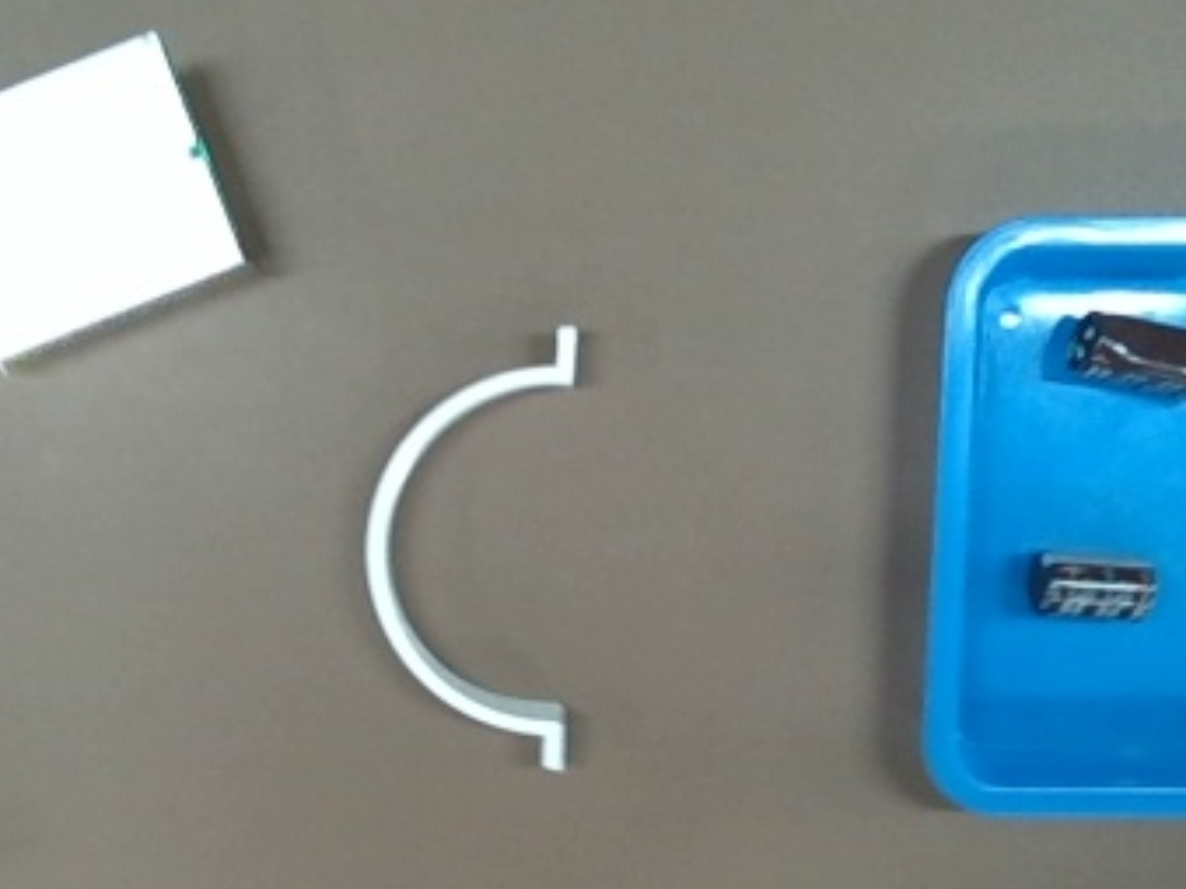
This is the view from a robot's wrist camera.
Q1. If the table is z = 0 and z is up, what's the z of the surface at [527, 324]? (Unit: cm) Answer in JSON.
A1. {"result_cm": 0.0}

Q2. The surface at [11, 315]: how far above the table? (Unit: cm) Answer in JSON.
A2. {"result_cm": 3.7}

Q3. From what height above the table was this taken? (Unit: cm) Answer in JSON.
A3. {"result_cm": 63.1}

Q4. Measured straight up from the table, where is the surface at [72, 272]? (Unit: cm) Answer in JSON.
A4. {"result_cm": 3.8}

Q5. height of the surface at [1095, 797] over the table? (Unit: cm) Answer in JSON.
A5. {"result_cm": 3.2}

